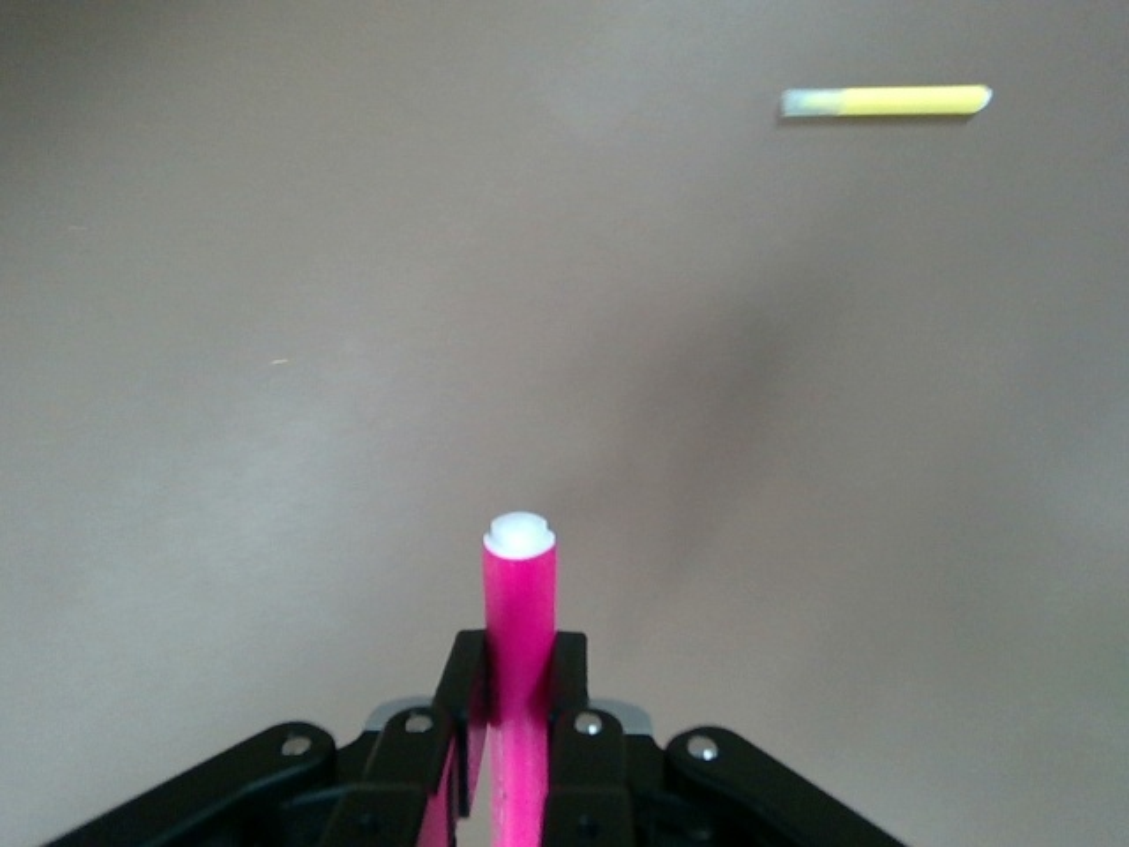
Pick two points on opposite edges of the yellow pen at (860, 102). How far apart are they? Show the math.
True span ≈ 13.7 cm
Endpoints: (780, 104), (988, 100)
Apparent span = sqrt((988 - 780)^2 + (104 - 100)^2) = 208 px
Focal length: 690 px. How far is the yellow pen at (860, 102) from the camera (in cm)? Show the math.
Depth = focal length * true span / apparent span = 690 * 13.7 / 208 = 45.4 cm
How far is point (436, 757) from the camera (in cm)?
11.0
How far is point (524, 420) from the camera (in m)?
0.422
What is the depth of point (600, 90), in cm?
41.1
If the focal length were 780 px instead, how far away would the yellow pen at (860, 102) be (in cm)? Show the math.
Depth = focal length * true span / apparent span = 780 * 13.7 / 208 = 51.4 cm
